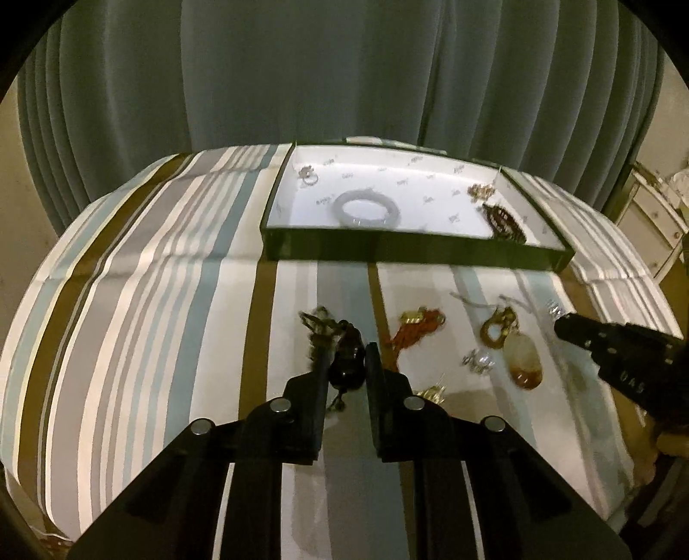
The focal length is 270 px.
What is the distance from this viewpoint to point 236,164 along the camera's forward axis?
37.6cm

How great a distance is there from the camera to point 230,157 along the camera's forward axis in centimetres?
39.9

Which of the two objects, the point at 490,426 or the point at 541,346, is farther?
the point at 541,346

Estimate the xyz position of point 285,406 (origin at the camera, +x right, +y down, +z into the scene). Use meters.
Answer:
(-0.019, 0.036, 0.074)

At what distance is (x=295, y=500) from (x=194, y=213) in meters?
0.290

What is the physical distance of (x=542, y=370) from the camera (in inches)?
6.36

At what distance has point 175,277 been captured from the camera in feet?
0.645

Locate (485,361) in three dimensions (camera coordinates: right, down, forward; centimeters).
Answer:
(9.8, 5.2, 16.4)

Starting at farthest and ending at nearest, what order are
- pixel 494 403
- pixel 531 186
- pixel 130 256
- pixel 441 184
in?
pixel 531 186
pixel 441 184
pixel 130 256
pixel 494 403

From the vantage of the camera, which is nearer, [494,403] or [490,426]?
[490,426]

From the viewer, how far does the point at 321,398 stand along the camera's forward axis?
0.081 m

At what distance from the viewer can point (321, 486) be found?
11.1 centimetres

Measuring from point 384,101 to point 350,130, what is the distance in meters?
0.126

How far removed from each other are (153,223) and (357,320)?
0.872 feet

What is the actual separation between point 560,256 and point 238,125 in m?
0.760

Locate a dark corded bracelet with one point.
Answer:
(345, 351)

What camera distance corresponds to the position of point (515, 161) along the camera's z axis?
0.728 m

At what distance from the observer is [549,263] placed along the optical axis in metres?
0.226
